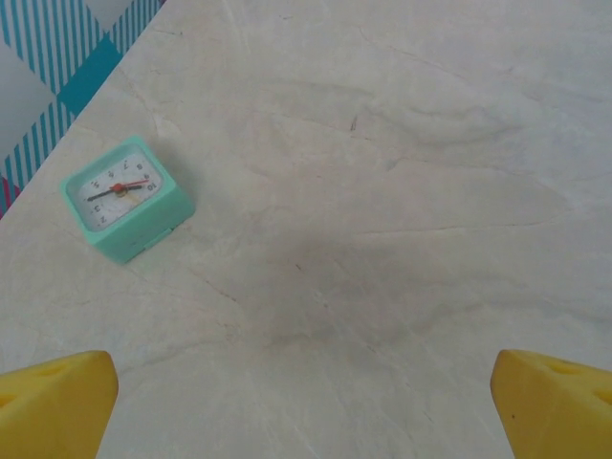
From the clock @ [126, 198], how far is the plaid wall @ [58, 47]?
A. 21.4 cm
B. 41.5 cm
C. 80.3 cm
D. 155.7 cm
A.
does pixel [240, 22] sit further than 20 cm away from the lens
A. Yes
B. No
A.
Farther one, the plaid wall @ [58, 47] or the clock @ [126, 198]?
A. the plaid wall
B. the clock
A.
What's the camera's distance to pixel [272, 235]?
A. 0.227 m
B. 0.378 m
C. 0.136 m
A.
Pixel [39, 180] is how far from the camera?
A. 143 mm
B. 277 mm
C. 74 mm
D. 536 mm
B.
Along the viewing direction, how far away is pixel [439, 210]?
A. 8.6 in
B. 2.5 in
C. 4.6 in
A.
